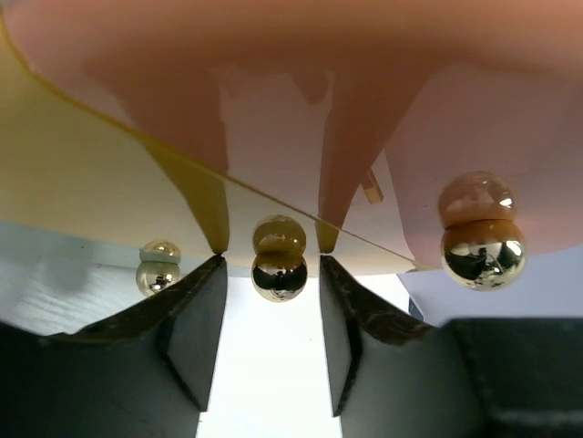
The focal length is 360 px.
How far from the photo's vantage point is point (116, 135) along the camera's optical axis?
8.4cm

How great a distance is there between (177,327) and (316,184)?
53 mm

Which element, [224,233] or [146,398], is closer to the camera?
[146,398]

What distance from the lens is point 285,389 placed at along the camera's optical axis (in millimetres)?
358

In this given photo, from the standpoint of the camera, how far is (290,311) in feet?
1.252

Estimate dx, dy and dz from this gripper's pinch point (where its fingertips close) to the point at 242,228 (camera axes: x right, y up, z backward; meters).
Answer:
(-0.011, 0.014, 0.011)

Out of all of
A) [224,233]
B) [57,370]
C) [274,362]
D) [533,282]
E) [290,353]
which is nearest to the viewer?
[57,370]

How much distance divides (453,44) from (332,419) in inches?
17.83

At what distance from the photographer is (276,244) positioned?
14.4 centimetres

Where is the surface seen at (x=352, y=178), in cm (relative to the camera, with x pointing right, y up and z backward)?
(1.9, 1.2, -9.7)

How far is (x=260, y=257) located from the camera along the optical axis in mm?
146

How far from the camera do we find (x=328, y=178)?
98 mm

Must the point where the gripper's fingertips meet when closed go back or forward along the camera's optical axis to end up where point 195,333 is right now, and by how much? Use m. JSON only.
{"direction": "back", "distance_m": 0.049}

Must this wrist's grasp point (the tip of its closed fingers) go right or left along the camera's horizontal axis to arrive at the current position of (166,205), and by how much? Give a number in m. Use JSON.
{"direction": "left", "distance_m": 0.036}

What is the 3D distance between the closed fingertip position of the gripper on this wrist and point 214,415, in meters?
0.195

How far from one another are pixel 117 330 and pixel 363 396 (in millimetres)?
49

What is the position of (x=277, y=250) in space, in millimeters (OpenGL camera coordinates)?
(-3, -11, -147)

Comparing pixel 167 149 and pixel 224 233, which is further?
pixel 224 233

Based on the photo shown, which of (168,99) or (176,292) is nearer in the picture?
(168,99)

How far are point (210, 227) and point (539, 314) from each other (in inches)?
29.35

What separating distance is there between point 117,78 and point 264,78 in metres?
0.028

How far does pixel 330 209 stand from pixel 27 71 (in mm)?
85

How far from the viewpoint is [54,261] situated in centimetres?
20.1

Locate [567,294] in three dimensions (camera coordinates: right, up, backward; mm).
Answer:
(471, -119, -587)

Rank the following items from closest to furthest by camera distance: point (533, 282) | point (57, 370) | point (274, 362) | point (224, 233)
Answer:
1. point (57, 370)
2. point (224, 233)
3. point (274, 362)
4. point (533, 282)

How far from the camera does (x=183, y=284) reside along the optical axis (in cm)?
10.7

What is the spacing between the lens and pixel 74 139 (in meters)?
0.087
